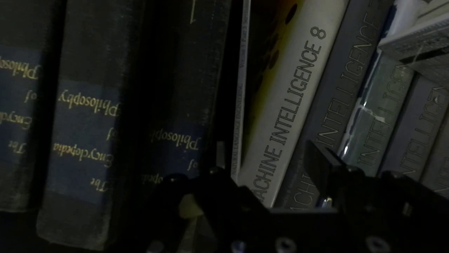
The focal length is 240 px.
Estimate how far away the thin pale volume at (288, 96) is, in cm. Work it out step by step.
True size ~ 5.1 cm
Edges: (259, 86), (310, 104)
Apparent size = sqrt((310 - 259)**2 + (104 - 86)**2) = 54 px
Distance = focal length * true size / apparent size = 240 * 5.1 / 54 = 22.7 cm
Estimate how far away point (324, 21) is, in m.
0.215
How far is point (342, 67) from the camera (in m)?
0.214
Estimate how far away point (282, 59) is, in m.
0.218
